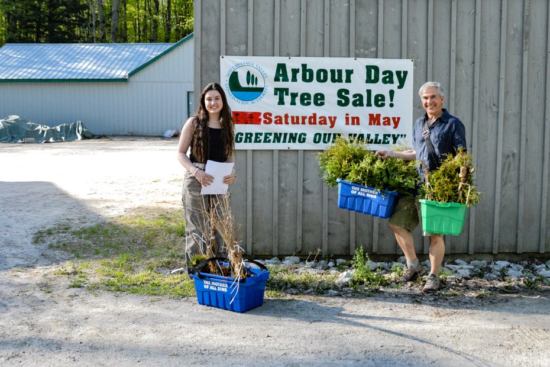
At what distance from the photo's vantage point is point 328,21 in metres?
7.02

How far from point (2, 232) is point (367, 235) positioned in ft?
15.8

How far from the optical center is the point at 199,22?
271 inches

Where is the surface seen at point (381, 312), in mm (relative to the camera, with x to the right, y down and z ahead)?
(948, 1147, 5258)

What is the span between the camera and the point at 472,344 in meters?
4.42

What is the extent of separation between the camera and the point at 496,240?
726cm

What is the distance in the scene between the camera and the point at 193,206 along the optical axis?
5.97 meters

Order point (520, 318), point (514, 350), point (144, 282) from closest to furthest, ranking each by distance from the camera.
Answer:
point (514, 350) → point (520, 318) → point (144, 282)

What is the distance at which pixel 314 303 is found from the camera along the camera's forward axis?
18.2 ft

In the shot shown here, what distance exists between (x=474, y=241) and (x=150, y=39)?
47.8 meters

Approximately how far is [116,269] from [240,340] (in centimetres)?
268

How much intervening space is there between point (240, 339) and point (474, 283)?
9.86ft

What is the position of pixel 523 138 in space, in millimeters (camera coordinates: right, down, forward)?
(3024, -550, 7199)

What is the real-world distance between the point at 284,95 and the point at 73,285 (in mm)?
3171

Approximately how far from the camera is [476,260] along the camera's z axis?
7.28 m

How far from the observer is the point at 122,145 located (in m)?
23.6

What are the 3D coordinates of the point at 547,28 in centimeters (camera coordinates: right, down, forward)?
(329, -186, 713)

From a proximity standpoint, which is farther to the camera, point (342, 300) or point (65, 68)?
point (65, 68)

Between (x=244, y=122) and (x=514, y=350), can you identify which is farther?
(x=244, y=122)

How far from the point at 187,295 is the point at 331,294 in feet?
4.63

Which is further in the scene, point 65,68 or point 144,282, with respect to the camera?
point 65,68

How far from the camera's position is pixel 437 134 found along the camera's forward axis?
5.68 meters

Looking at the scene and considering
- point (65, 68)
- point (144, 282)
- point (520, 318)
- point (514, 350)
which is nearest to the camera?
point (514, 350)
